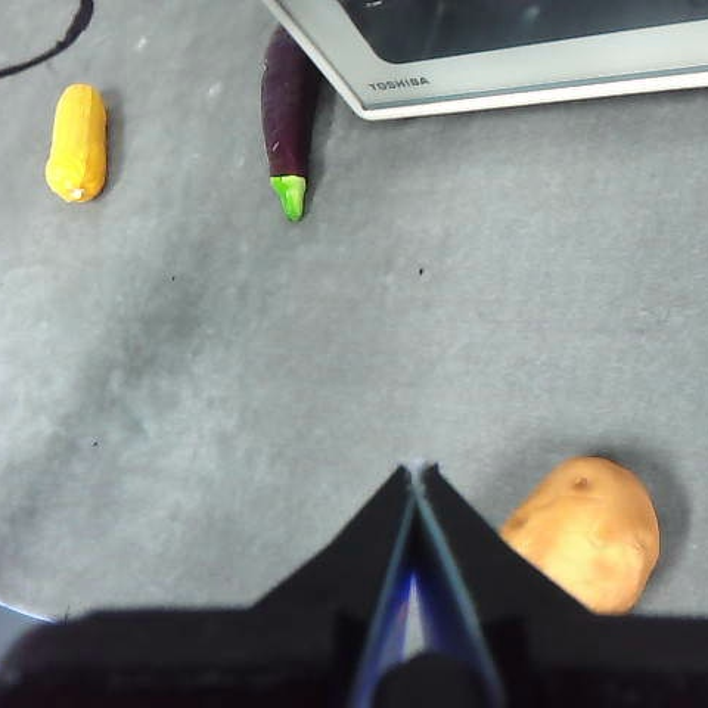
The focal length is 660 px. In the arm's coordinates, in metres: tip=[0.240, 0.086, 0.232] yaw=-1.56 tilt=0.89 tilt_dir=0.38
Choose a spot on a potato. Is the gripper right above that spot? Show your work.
Potato: pixel (586, 533)
Where the gripper would land: (582, 578)
Offset right in the picture ≈ 0.003 m
Offset up in the picture ≈ 0.017 m
Picture right, in the arm's axes = (cos(yaw), sin(yaw)) = (cos(-1.56), sin(-1.56)) = (0.011, -1.000)
Picture up, in the arm's axes = (-sin(yaw), cos(yaw)) = (1.000, 0.011)
Move = offset right * picture right + offset up * picture up = 0.003 * (0.011, -1.000) + 0.017 * (1.000, 0.011) = (0.017, -0.003) m
Target = tip + move = (0.240, 0.086) + (0.017, -0.003) = (0.257, 0.083) m
Distance to move = sqrt(0.017^2 + (-0.003)^2) = 0.017 m
Lined up (within 0.02 m)? 0.017 < 0.02, so yes
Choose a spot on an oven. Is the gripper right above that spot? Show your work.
Oven: pixel (573, 61)
Where the gripper would land: (582, 578)
Offset right in the picture ≈ 0.023 m
Offset up in the picture ≈ 0.260 m
Picture right, in the arm's axes = (cos(yaw), sin(yaw)) = (cos(-1.56), sin(-1.56)) = (0.011, -1.000)
Picture up, in the arm's axes = (-sin(yaw), cos(yaw)) = (1.000, 0.011)
Move = offset right * picture right + offset up * picture up = 0.023 * (0.011, -1.000) + 0.260 * (1.000, 0.011) = (0.260, -0.020) m
Target = tip + move = (0.240, 0.086) + (0.260, -0.020) = (0.500, 0.066) m
Distance to move = sqrt(0.260^2 + (-0.020)^2) = 0.261 m
Lined up (within 0.02 m)? 0.261 >= 0.02, so no
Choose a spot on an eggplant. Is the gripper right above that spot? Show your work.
Eggplant: pixel (288, 120)
Where the gripper would land: (582, 578)
Offset right in the picture ≈ -0.177 m
Offset up in the picture ≈ 0.311 m
Picture right, in the arm's axes = (cos(yaw), sin(yaw)) = (cos(-1.56), sin(-1.56)) = (0.011, -1.000)
Picture up, in the arm's axes = (-sin(yaw), cos(yaw)) = (1.000, 0.011)
Move = offset right * picture right + offset up * picture up = -0.177 * (0.011, -1.000) + 0.311 * (1.000, 0.011) = (0.309, 0.180) m
Target = tip + move = (0.240, 0.086) + (0.309, 0.180) = (0.549, 0.266) m
Distance to move = sqrt(0.309^2 + 0.180^2) = 0.358 m
Lined up (within 0.02 m)? 0.358 >= 0.02, so no
